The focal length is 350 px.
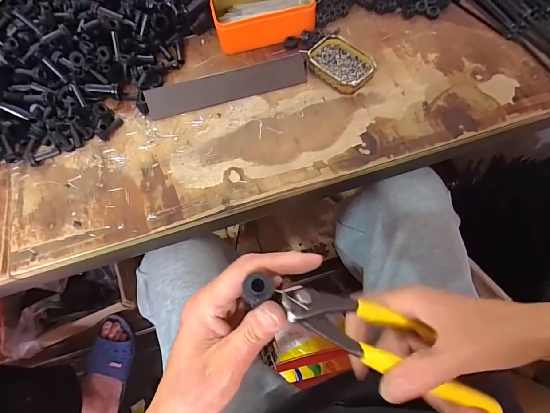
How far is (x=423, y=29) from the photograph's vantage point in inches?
19.55

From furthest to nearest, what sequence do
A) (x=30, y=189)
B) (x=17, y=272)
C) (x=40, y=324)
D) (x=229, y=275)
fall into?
1. (x=40, y=324)
2. (x=30, y=189)
3. (x=17, y=272)
4. (x=229, y=275)

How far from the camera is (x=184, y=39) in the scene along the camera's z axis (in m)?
0.523

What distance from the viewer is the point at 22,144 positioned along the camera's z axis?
1.496 feet

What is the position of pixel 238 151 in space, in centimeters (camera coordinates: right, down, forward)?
(-4.7, -7.1, 44.8)

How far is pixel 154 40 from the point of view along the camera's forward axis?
0.509 m

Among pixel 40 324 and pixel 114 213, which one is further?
pixel 40 324

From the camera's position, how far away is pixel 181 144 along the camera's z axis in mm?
455

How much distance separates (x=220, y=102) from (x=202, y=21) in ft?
0.467

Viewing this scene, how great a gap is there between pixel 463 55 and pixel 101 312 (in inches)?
37.11

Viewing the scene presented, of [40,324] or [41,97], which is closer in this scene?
[41,97]

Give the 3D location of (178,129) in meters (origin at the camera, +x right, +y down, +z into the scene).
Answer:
(-0.129, -0.103, 0.467)

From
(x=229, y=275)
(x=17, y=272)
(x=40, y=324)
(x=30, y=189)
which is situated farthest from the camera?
(x=40, y=324)

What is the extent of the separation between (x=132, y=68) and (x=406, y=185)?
1.334 feet

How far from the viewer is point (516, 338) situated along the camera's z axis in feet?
0.742

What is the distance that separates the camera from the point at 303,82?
47.9 centimetres

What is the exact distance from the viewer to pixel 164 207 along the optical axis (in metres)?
0.421

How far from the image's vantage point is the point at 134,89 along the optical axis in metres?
0.493

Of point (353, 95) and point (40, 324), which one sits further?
point (40, 324)

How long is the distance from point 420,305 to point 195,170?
0.304m

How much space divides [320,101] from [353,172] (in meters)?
0.115

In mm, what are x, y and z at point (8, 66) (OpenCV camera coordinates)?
(-354, -185, 461)

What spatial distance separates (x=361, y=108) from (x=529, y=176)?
504 mm
